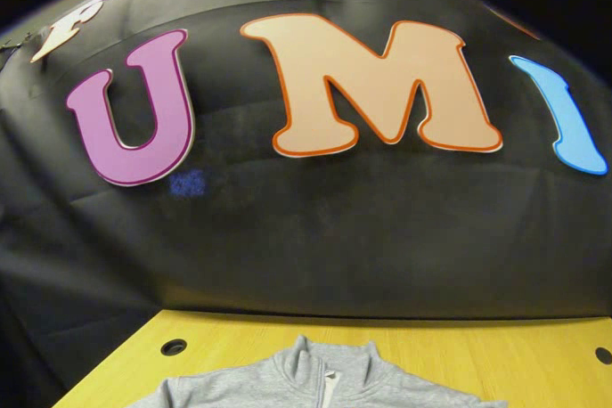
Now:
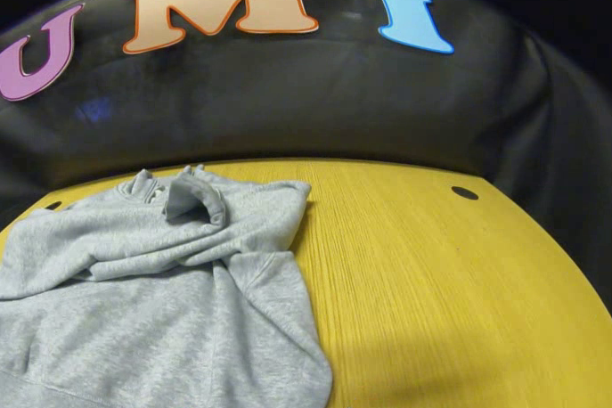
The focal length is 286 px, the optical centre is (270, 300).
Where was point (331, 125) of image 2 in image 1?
[505, 285]
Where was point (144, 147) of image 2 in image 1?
[292, 291]
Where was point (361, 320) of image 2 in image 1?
out of view
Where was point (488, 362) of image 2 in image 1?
out of view
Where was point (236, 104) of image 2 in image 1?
[414, 256]
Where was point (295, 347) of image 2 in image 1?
out of view
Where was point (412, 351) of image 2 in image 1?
out of view
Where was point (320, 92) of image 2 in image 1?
[501, 246]
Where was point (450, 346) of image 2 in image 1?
out of view
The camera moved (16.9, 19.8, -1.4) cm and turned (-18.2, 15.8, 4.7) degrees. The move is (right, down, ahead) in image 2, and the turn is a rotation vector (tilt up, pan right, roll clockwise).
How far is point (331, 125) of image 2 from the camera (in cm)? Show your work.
In image 1: (505, 285)
Lens distortion: too large to triangulate
Depth by eye ≈ 45.2 cm
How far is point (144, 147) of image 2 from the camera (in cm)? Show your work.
In image 1: (292, 291)
Lens distortion: too large to triangulate
Depth by eye ≈ 48.9 cm
